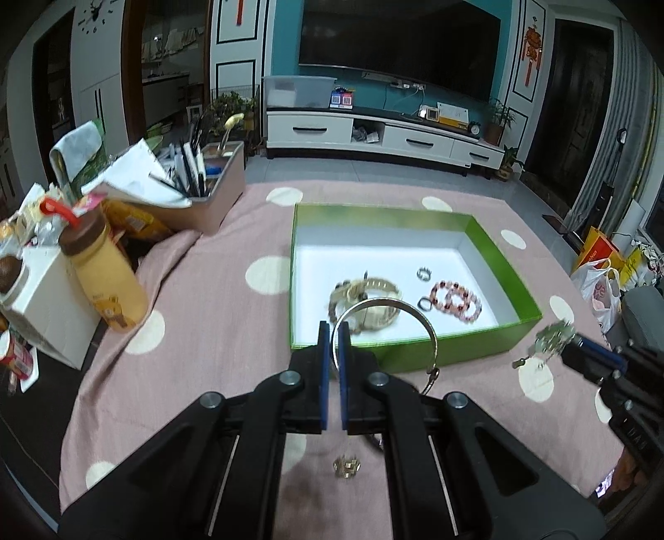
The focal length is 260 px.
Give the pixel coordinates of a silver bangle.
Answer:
(415, 320)

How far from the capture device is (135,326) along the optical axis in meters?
0.23

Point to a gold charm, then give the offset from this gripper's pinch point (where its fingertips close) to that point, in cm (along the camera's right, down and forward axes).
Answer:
(347,465), offset (1.3, 13.2, 3.1)

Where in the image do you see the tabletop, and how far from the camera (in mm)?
(208, 316), 270 mm

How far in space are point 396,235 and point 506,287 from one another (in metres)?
0.18

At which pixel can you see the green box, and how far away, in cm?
[477,347], 22.5 cm

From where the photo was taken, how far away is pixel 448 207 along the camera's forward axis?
20.18 inches

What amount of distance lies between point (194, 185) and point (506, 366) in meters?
0.52

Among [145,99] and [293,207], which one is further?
[145,99]

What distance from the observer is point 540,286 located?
35.8cm

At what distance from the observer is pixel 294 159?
69.52 inches

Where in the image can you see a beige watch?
(369, 297)

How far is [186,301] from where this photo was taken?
0.28 meters

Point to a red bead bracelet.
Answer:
(457, 295)

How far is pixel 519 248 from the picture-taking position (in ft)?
1.45

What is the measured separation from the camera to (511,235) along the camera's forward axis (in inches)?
18.65

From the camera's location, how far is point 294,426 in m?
0.07

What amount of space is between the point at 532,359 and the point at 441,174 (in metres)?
1.96

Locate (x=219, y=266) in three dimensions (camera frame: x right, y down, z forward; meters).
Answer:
(-0.156, 0.004, 0.330)

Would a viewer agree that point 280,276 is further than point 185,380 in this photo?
Yes

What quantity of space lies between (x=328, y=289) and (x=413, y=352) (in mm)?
142

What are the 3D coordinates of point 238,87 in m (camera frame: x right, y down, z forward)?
(-0.727, -1.369, 1.538)

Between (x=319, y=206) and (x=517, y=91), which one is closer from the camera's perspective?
(x=319, y=206)
